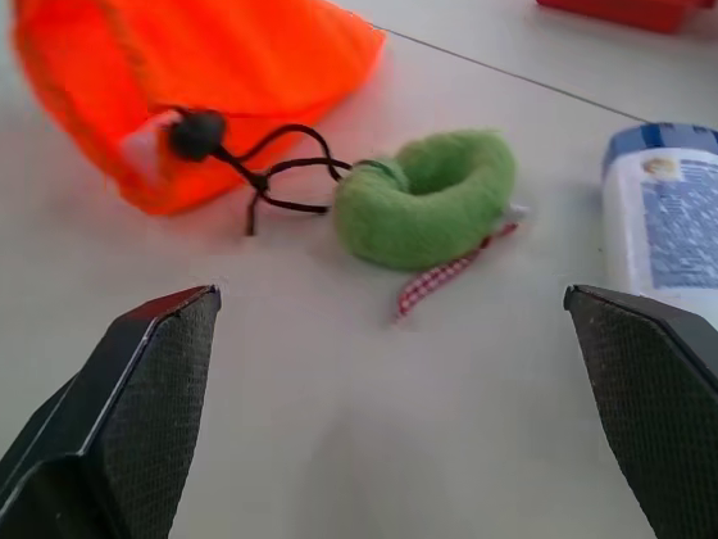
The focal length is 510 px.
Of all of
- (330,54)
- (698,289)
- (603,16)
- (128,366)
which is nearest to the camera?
(128,366)

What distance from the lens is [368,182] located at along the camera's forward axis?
17.5cm

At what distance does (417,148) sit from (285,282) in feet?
0.253

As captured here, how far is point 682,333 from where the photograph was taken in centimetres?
7.2

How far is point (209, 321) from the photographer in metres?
0.095

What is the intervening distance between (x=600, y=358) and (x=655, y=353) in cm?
1.7

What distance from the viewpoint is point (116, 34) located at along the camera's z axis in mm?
166

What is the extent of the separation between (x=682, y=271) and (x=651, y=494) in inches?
3.40

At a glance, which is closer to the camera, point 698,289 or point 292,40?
point 698,289

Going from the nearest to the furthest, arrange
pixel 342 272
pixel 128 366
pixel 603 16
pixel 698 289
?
1. pixel 128 366
2. pixel 698 289
3. pixel 342 272
4. pixel 603 16

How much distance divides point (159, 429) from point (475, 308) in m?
0.115

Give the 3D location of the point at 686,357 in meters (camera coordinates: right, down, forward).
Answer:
(0.044, 0.012, 0.069)

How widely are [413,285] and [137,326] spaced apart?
0.361 ft

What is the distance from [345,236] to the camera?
17.7 centimetres

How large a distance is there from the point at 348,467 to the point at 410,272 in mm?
74

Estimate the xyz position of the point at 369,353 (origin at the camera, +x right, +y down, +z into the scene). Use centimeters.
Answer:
(0.3, 2.5, 15.1)

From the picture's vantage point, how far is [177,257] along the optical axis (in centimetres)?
18.2

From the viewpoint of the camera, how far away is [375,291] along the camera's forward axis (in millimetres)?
170

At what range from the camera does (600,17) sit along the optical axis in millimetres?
351

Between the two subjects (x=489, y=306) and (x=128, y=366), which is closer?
(x=128, y=366)

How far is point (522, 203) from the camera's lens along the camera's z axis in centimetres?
20.5

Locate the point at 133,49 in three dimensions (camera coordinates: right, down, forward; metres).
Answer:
(-0.076, -0.074, 0.167)

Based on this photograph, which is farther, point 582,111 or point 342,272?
point 582,111
